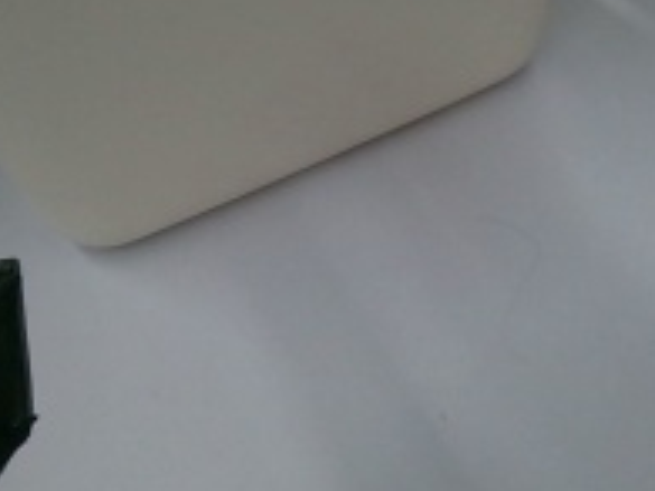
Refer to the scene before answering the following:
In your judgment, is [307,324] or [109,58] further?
[307,324]

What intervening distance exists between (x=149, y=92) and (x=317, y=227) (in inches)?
3.79

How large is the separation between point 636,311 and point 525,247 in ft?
0.155

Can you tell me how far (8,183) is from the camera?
336mm

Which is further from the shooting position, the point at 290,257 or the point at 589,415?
the point at 290,257

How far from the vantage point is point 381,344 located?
0.900ft

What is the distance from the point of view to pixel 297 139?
297mm

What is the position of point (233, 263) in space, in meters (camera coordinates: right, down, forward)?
(-0.039, 0.007, 0.301)

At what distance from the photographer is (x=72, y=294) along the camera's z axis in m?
0.298

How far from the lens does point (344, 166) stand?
0.327m

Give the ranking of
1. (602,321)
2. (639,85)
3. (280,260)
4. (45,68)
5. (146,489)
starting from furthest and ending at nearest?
1. (639,85)
2. (280,260)
3. (602,321)
4. (146,489)
5. (45,68)

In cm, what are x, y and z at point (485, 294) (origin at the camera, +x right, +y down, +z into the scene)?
(6.1, 1.9, 28.4)

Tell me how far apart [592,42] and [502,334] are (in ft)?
0.572

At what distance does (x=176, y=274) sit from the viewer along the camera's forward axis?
0.300m

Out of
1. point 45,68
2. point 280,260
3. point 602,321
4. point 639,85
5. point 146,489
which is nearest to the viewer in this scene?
point 45,68

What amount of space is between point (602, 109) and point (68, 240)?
243 mm

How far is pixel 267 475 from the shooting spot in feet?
0.816

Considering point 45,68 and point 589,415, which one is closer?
point 45,68

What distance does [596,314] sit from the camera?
10.83 inches

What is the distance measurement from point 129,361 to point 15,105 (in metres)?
0.104

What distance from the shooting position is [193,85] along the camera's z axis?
0.250 meters

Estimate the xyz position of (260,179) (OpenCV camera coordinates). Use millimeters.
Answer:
(-28, -28, 307)

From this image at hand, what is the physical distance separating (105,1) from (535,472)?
0.200m
